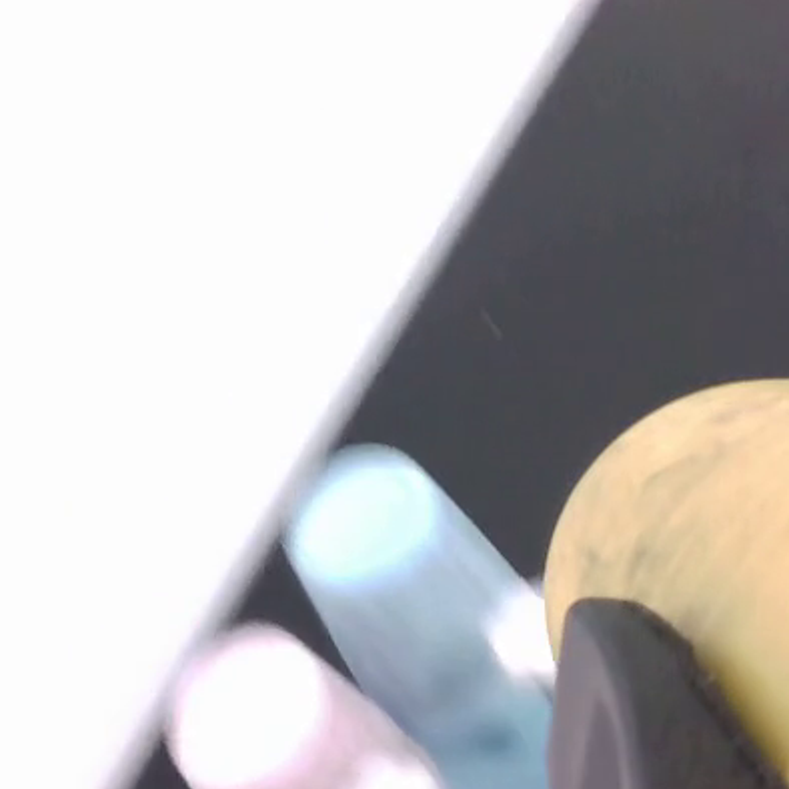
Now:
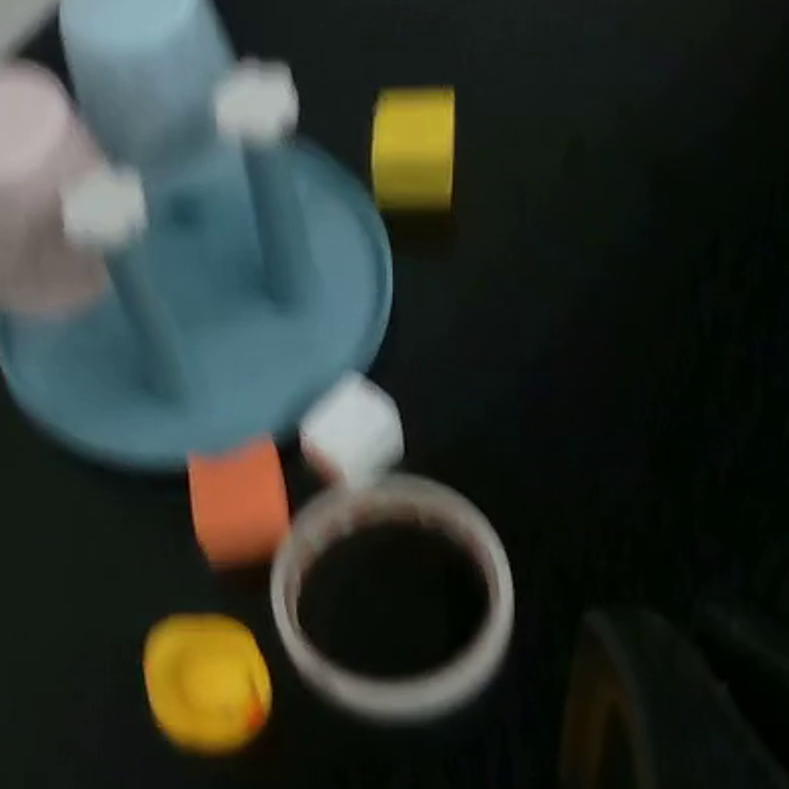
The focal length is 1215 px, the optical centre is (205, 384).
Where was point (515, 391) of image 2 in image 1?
out of view
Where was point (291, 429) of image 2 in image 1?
out of view
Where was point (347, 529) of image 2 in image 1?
out of view
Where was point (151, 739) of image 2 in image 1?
out of view
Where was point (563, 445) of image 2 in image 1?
out of view
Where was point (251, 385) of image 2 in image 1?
out of view
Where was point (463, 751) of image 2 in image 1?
out of view
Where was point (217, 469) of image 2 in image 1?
out of view
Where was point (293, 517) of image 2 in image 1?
out of view
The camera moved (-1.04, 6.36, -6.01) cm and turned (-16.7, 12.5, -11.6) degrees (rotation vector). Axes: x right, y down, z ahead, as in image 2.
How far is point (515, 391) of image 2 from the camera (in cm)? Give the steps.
In image 1: out of view, so can't triangulate
Estimated depth: about 57.7 cm
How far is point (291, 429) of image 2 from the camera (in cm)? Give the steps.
In image 1: out of view, so can't triangulate
Estimated depth: about 59.2 cm
